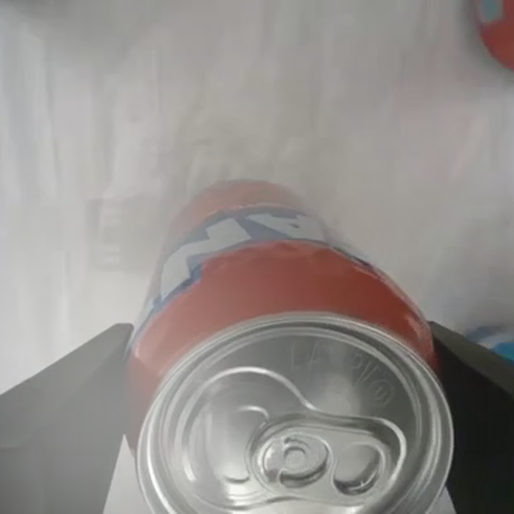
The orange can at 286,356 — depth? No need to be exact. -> 3 in
